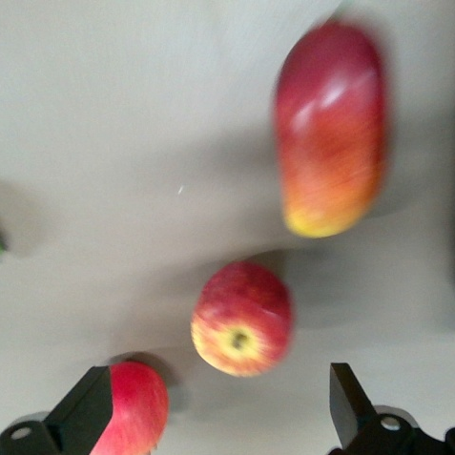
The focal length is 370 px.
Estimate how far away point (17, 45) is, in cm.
23.0
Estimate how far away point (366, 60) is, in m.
0.17
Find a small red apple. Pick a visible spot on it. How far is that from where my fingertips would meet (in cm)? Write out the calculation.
Where the fingertips would meet: pixel (223, 372), depth ≈ 16.4 cm
Small red apple: pixel (241, 317), depth ≈ 22.2 cm
Forward = object depth − fingertip depth = 22.2 − 16.4 = 5.8 cm
Right of the fingertips ≈ 0.8 cm
Down from the fingertips ≈ -1.2 cm
Distance = √(forward² + right² + down²) = √(5.8² + 0.8² + (-1.2)²) = 6.0 cm
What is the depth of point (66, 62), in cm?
23.1
